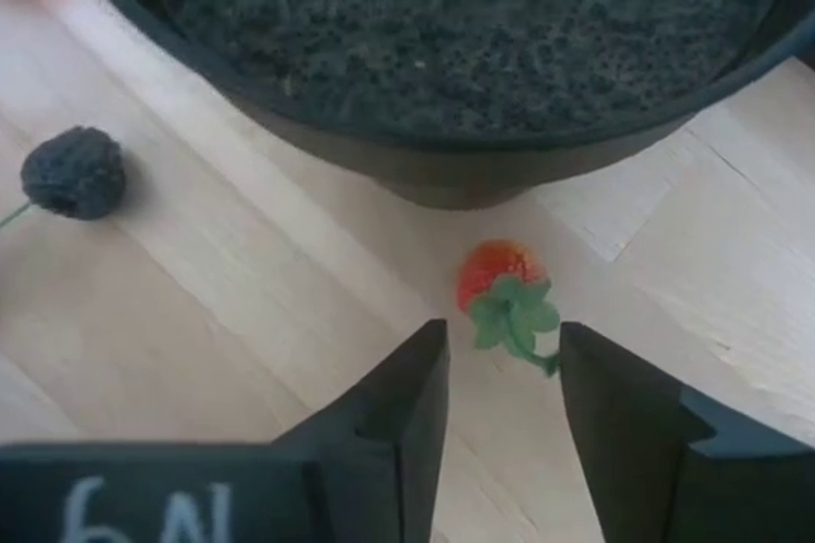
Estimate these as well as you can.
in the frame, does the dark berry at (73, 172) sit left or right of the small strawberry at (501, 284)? left
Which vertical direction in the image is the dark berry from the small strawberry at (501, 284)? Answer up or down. up
